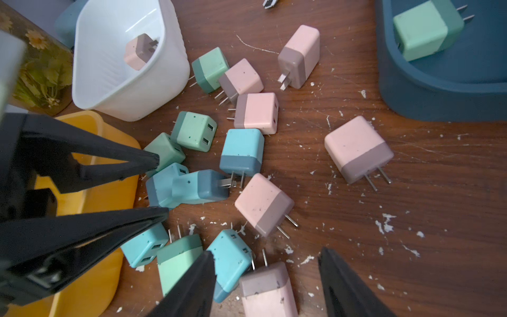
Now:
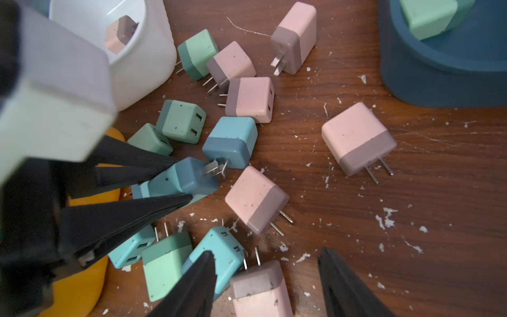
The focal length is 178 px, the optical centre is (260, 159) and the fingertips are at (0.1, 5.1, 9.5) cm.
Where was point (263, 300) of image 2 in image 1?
[270, 298]
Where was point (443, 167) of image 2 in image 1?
[438, 176]
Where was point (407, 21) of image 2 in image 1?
[402, 43]
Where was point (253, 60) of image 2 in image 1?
[261, 75]
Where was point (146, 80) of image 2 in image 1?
[162, 93]
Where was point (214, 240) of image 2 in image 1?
[224, 242]
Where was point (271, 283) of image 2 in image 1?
[277, 282]
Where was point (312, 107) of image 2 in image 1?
[315, 119]
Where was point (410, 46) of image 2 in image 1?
[402, 69]
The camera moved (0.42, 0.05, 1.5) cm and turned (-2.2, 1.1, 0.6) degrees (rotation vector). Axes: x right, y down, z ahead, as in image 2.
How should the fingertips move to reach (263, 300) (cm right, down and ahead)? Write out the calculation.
Same point in image 1: (270, 298)
Lens distortion: small
Without the rotation = (270, 298) rotated by (2.2, -1.1, -0.6) degrees = (268, 287)
Disparity in y = 287 - 300 = -13 px
Pixels from centre = 287 - 159 = 128 px
Depth = (focal length * move down - pixels from centre * move ahead) / disparity = (178 * 0.05 - 128 * 1.5) / (-13) = (8.9 - 192) / (-13) = -183.1 / (-13) = 14.1 cm
Right of the camera: about 0.2 cm
Down from the camera: about 10.5 cm
Offset = (right, down, depth) - fingertips = (0.2, 10.5, 14.1) - (0.1, 5.1, 9.5) = (0.1, 5.4, 4.6) cm
Is that point where the fingertips would close? no
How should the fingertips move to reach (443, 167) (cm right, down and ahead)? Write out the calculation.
Same point in image 1: (438, 176)
Lens distortion: small
Without the rotation = (438, 176) rotated by (2.2, -1.1, -0.6) degrees = (431, 167)
Disparity in x = 431 - 443 = -12 px
Pixels from centre = 431 - 260 = 171 px
Depth = (focal length * move right - pixels from centre * move ahead) / disparity = (178 * 0.42 - 171 * 1.5) / (-12) = (74.76 - 256.5) / (-12) = -181.74 / (-12) = 15.1 cm
Right of the camera = (x - centre x) * depth / focal length = (443 - 260) * 15.1 / 178 = 15.5 cm
Down from the camera = (y - centre y) * depth / focal length = (167 - 159) * 15.1 / 178 = 0.7 cm
Offset = (right, down, depth) - fingertips = (15.5, 0.7, 15.1) - (0.1, 5.1, 9.5) = (15.4, -4.4, 5.6) cm
Is that point where the fingertips would close? no
